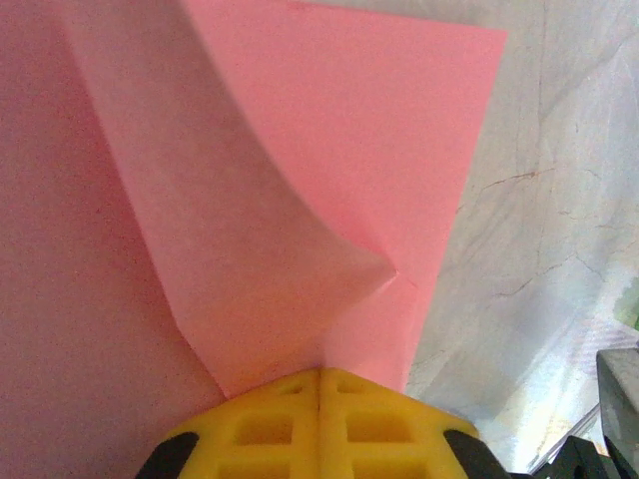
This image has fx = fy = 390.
Of the surface at (485,349) and the surface at (235,245), the shallower in depth is the surface at (235,245).
The camera's distance to the surface at (245,325) comes out to 2.9 in.
In the comparison between the surface at (625,279) and the surface at (387,78), the closer to the camera is the surface at (387,78).
The distance between the lens and the surface at (395,61) is 2.7 in.
The distance from the camera to the surface at (362,292) is 3.5 in.
The 3D distance between the surface at (387,78) and the surface at (625,279) comes to 11.5 in.
The surface at (245,325) and the surface at (235,245) are 0.7 in apart.
